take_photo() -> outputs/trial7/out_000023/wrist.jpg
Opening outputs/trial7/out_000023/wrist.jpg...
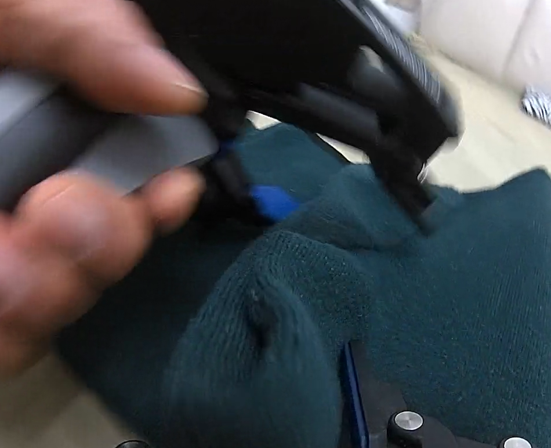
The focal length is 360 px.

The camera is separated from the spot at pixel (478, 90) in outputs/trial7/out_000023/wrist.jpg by 98 centimeters.
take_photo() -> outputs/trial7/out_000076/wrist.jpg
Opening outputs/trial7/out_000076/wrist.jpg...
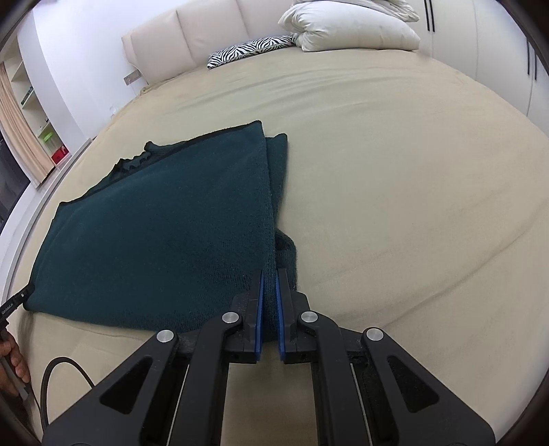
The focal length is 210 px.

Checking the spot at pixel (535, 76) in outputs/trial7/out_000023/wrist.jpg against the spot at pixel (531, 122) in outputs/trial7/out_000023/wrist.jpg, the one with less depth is the spot at pixel (531, 122) in outputs/trial7/out_000023/wrist.jpg.
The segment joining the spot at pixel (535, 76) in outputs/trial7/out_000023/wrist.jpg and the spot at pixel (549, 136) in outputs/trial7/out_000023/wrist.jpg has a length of 62 centimeters.
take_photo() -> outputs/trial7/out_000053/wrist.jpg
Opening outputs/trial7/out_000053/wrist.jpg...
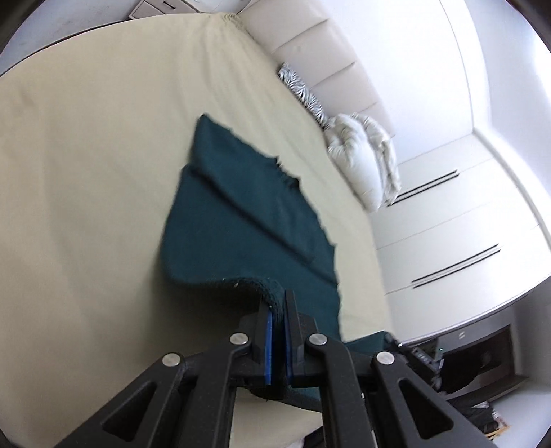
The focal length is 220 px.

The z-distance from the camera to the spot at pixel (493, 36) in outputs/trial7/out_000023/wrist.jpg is 126 centimeters.
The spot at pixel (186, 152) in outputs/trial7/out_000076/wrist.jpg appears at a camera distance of 28 centimeters.
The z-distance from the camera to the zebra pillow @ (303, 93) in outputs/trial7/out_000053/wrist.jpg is 144 centimeters.
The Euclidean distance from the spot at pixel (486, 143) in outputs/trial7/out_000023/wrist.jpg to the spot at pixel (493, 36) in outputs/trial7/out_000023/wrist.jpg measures 121 centimeters.
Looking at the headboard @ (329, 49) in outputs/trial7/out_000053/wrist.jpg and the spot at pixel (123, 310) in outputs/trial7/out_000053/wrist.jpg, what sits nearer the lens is the spot at pixel (123, 310) in outputs/trial7/out_000053/wrist.jpg.
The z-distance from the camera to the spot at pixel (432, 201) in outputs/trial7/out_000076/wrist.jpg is 17 centimeters.
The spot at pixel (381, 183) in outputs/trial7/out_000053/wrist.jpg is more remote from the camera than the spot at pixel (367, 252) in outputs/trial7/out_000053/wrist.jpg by 23 centimeters.
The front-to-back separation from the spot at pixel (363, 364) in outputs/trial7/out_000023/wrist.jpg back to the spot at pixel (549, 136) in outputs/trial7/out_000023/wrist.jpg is 75 centimeters.
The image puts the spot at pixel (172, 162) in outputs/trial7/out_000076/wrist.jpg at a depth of 28 centimeters.
